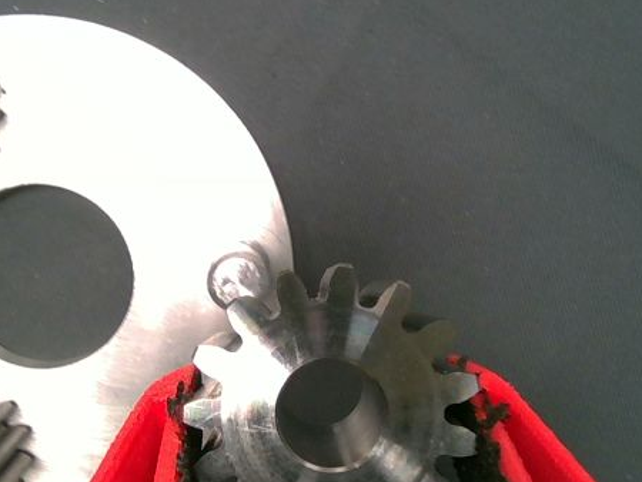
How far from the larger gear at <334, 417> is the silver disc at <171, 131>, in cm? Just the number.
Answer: 8.9
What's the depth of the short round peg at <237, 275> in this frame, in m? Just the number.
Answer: 0.141
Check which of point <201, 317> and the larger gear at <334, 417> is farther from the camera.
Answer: point <201, 317>
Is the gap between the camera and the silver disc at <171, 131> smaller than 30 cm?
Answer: Yep
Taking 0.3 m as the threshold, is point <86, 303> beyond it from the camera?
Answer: Nope
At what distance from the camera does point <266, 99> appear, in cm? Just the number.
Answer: 15.3
